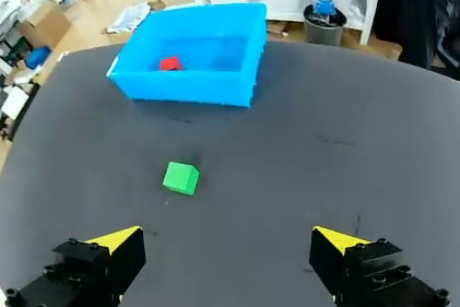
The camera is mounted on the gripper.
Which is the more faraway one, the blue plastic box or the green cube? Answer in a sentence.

That's the blue plastic box.

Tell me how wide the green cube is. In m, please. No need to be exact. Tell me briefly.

Close to 0.04 m.

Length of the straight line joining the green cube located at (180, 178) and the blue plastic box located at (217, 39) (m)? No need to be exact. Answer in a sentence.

The distance is about 0.27 m.

